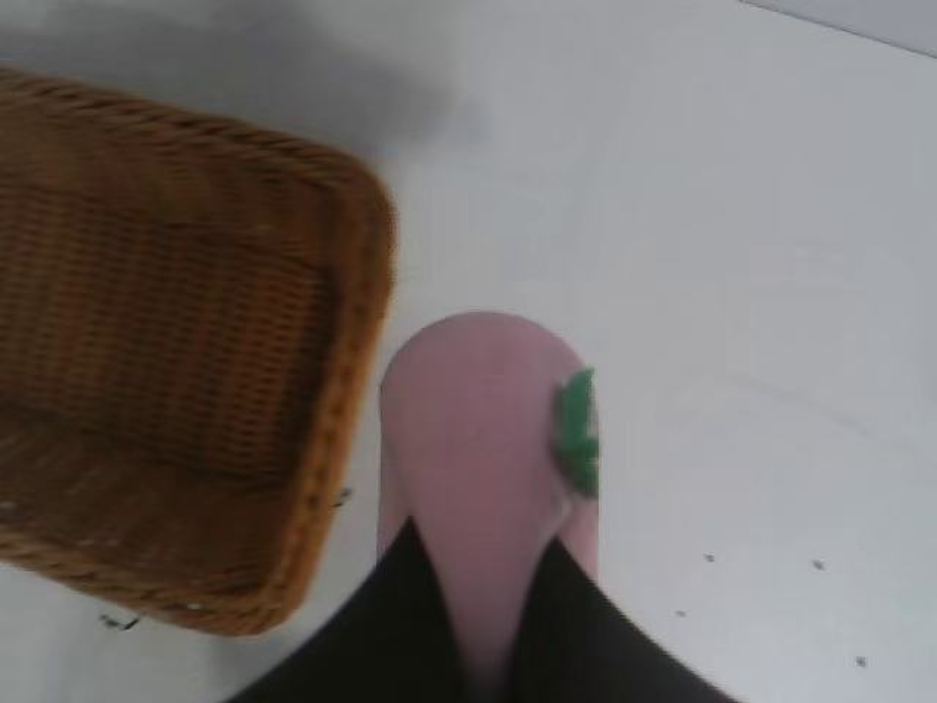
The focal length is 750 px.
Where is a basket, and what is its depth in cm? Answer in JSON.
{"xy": [196, 259], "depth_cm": 35.5}
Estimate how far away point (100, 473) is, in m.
0.33
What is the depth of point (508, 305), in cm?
35.1
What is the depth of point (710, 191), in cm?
34.9
